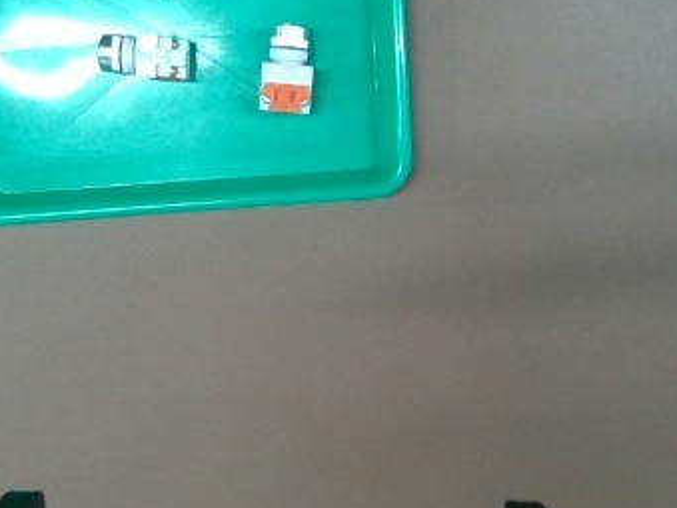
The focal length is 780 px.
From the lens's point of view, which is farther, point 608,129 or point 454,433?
point 454,433

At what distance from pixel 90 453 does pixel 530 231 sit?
398mm

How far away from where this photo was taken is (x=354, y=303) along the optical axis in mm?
619

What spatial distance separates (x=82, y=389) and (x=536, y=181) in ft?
1.300

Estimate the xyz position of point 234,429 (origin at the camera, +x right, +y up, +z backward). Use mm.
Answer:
(-85, -143, -631)

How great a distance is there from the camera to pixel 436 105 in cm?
59.4

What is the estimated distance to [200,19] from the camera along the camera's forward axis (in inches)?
22.34

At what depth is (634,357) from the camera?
2.122 ft

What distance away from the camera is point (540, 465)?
659 mm

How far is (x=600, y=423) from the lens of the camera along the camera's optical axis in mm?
656

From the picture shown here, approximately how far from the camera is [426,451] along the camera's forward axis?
25.53 inches

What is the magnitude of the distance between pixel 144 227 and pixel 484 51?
0.292 meters

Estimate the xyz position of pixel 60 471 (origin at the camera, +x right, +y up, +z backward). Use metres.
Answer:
(-0.228, -0.178, -0.628)

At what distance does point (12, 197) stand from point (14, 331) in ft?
0.348

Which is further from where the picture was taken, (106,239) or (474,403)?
(474,403)

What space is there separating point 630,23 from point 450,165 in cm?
17.3

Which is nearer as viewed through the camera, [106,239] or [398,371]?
[106,239]

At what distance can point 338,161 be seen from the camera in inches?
23.43

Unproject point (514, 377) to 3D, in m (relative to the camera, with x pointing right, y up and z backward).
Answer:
(0.145, -0.101, -0.642)

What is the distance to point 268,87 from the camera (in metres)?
0.550

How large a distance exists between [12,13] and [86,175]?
127 millimetres
